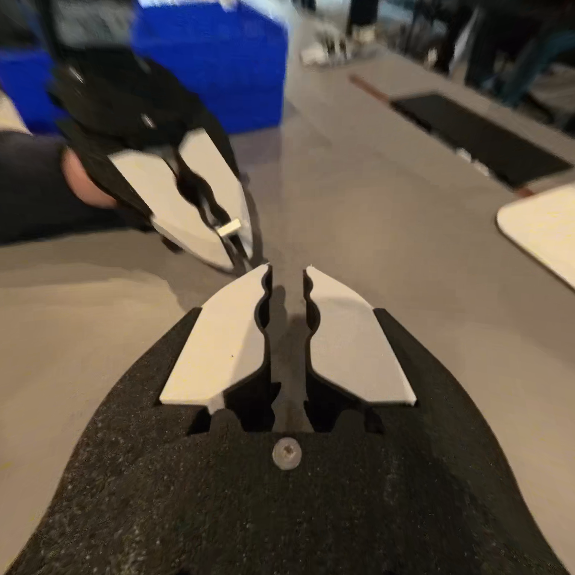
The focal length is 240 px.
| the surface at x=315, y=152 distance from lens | 12.3 inches |
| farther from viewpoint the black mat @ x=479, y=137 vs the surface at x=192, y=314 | the black mat @ x=479, y=137 |
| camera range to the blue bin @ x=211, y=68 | 10.3 inches |
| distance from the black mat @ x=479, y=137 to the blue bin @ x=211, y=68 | 14.0 inches |
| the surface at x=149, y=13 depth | 13.4 inches |
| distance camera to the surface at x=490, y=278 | 8.0 inches |
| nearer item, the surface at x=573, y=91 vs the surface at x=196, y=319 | the surface at x=196, y=319 |
